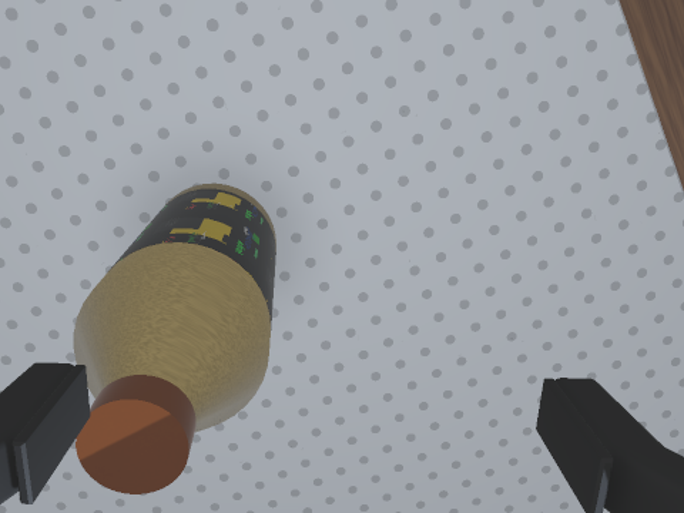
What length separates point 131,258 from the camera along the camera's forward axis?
211 mm

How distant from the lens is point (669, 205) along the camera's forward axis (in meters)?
0.356

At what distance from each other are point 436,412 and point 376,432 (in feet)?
0.133

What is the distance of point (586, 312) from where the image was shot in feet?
1.224

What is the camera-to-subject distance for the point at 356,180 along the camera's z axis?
1.100 ft

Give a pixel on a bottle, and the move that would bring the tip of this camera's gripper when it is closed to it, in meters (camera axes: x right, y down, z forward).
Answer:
(175, 335), offset (-0.046, -0.004, 0.063)

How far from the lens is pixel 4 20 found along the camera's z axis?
0.967ft

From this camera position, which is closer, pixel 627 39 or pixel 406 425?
pixel 627 39

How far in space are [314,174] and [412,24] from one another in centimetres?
9.3

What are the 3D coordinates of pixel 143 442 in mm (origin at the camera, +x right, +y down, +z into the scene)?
(-53, 50, 159)

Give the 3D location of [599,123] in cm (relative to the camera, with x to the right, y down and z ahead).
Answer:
(14.2, -7.4, 33.7)

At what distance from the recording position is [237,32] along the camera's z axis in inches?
12.05

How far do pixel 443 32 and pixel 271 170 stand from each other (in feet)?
0.381

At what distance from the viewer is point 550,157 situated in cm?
34.1

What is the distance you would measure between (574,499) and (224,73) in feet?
1.175

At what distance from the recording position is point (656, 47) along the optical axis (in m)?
1.033
